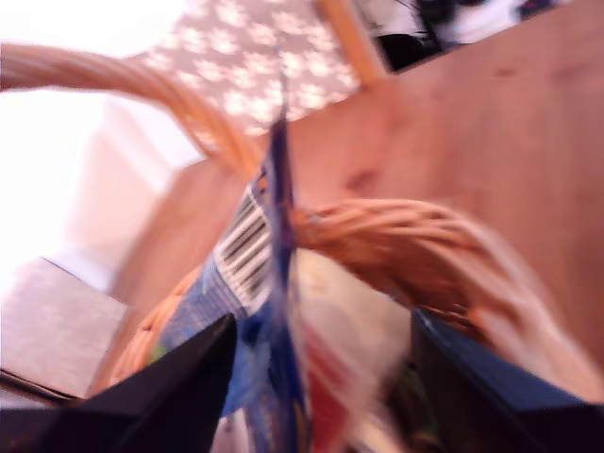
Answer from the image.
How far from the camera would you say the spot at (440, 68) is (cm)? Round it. 43 centimeters
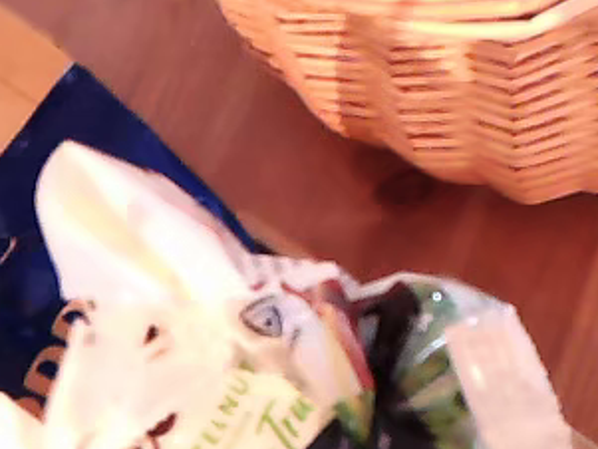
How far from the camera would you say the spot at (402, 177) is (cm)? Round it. 32 centimeters
